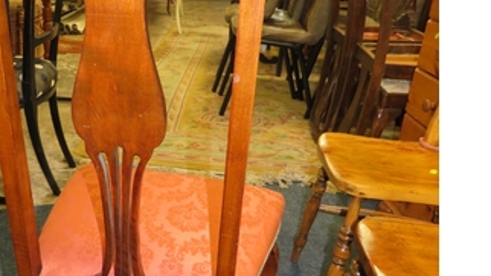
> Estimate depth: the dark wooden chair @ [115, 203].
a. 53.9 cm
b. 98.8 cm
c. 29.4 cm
b. 98.8 cm
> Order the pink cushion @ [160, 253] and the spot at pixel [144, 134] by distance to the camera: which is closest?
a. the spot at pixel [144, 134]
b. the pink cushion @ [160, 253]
a. the spot at pixel [144, 134]
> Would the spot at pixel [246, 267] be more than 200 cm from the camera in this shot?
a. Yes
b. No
b. No
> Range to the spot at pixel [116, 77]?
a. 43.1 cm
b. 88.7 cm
b. 88.7 cm
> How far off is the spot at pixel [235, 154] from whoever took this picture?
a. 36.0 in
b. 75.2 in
a. 36.0 in
